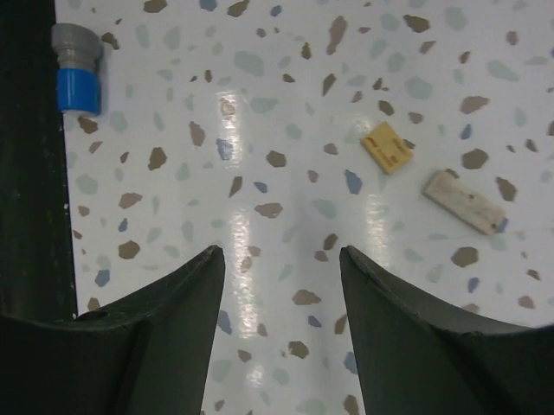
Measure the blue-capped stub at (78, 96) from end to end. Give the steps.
Physical span ~ 3.5 cm
Edge pixels: (78, 69), (78, 115)
Apparent span = 115 - 69 = 46 px
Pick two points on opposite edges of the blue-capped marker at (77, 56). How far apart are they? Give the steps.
Physical span ~ 6.7 cm
Edge pixels: (77, 25), (77, 115)
Apparent span = 115 - 25 = 90 px
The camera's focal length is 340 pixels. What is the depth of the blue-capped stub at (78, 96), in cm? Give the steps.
Distance = focal length * physical span / apparent span = 340 * 3.5 / 46 = 25.9 cm
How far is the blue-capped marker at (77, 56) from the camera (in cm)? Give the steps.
Distance = focal length * physical span / apparent span = 340 * 6.7 / 90 = 25.3 cm
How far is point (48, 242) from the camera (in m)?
0.28
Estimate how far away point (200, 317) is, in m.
0.11
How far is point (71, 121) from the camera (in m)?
0.29
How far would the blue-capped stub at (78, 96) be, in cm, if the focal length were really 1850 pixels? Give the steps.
Distance = focal length * physical span / apparent span = 1850 * 3.5 / 46 = 140.8 cm
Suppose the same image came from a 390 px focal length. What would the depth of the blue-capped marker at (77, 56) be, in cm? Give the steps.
Distance = focal length * physical span / apparent span = 390 * 6.7 / 90 = 29.0 cm
